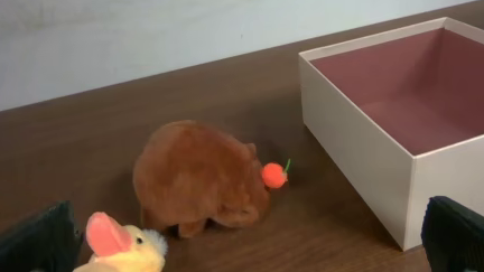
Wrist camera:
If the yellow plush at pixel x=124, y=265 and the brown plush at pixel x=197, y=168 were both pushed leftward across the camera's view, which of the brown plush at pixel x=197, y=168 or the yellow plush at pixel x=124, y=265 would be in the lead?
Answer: the yellow plush
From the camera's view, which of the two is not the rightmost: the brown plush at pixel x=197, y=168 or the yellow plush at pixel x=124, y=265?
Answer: the yellow plush
